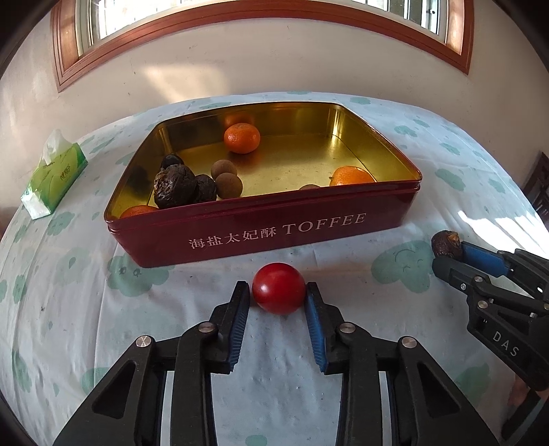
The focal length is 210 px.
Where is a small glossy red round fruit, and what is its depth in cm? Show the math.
Pixel: (279, 285)
Edge pixels: (252, 288), (305, 288)
Apparent span = 305 − 252 = 53 px
True span ≈ 2.8 cm
Depth = focal length × true span ÷ apparent span = 210 × 2.8 ÷ 53 = 11.1 cm
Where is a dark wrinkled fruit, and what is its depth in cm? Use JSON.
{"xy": [176, 182], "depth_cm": 13.1}
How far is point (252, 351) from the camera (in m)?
0.11
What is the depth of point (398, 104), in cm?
44.2
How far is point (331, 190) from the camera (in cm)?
11.7
